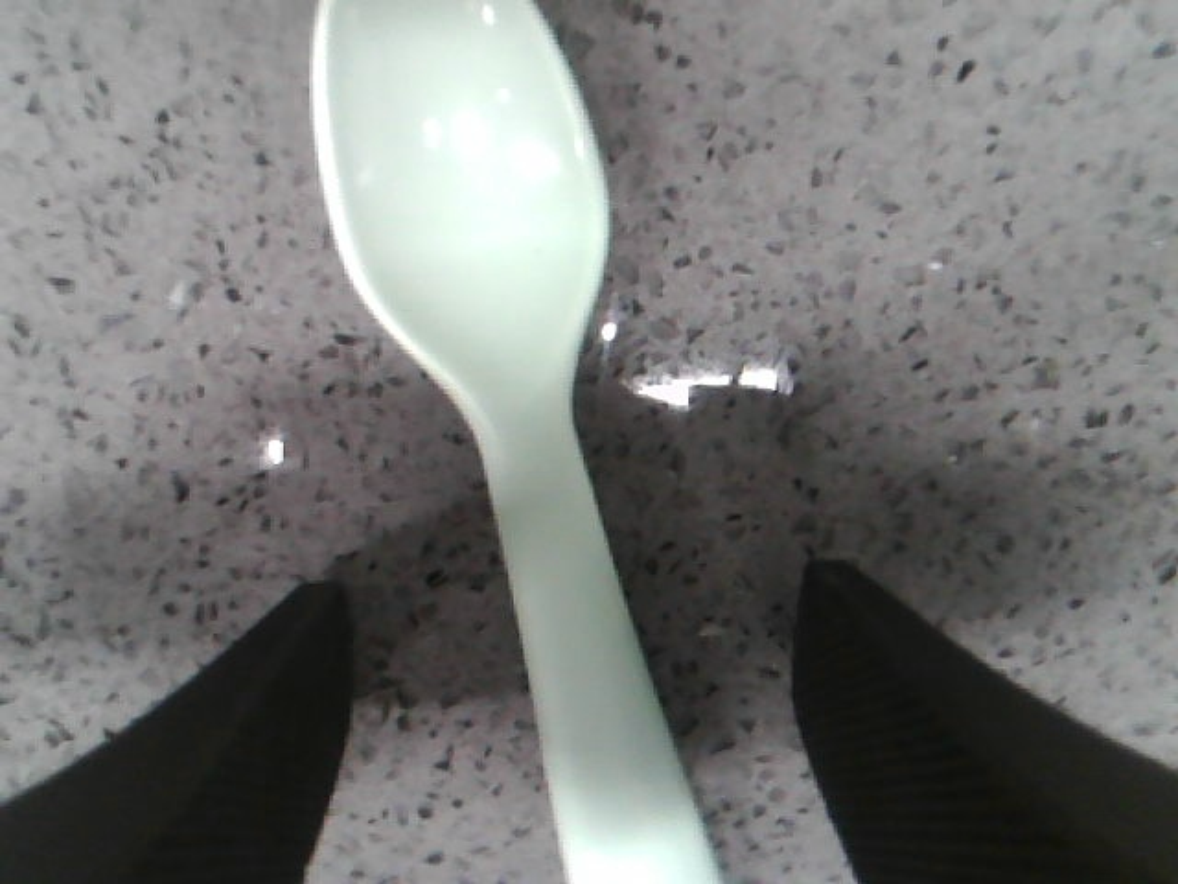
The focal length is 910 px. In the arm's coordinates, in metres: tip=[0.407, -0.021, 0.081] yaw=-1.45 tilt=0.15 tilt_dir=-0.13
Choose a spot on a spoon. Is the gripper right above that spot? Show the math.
Spoon: at (461, 166)
Going straight down, the gripper lands at: (567, 625)
Gap right in the image ~ -0.014 m
Gap up in the image ~ 0.059 m
Image right, in the arm's axes = (cos(yaw), sin(yaw)) = (cos(-1.45), sin(-1.45)) = (0.121, -0.993)
Image up, in the arm's axes = (-sin(yaw), cos(yaw)) = (0.993, 0.121)
Move = gap right * image right + gap up * image up = -0.014 * (0.121, -0.993) + 0.059 * (0.993, 0.121) = (0.057, 0.021) m
Target = tip + move = (0.407, -0.021) + (0.057, 0.021) = (0.464, 0.000) m
Length of the move = sqrt(0.057**2 + 0.021**2) = 0.061 m
Lined up (within 0.02 m)? 0.061 >= 0.02, so no
